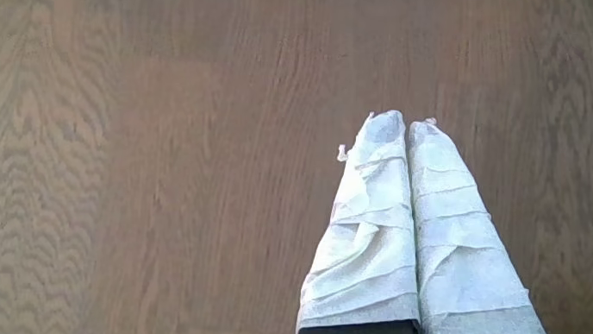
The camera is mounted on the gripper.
distance camera the spot at pixel (315, 97) Answer: Depth: 71.0 centimetres.
From where this photo was taken, how far away is the spot at pixel (589, 322)? Answer: 63.3 centimetres or so.
What's the distance from my viewpoint to the spot at pixel (213, 15)? Answer: That's 74.0 centimetres.
depth from camera for the spot at pixel (36, 229) Answer: The depth is 72.9 centimetres.
How far is the spot at pixel (236, 39) from me, looking through this camera? Answer: 73.2 centimetres or so.
Tell me how far into the scene the spot at pixel (191, 34) sits, measured from the camera. Answer: Close to 74.0 centimetres.
Depth reading at the spot at pixel (269, 289)? Answer: 68.4 centimetres, roughly.
